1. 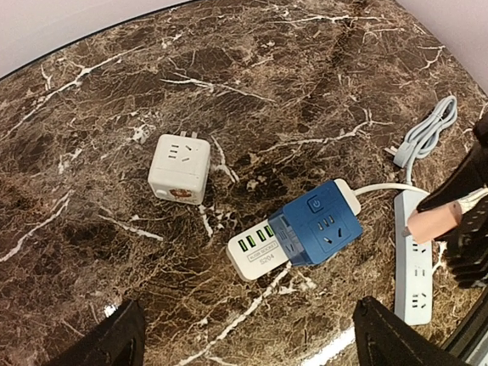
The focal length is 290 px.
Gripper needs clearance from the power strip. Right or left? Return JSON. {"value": "left"}
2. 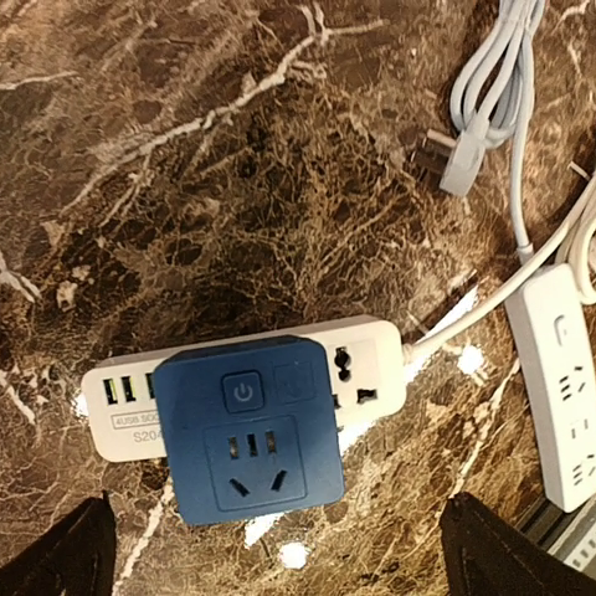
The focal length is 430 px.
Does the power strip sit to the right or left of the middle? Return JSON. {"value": "right"}
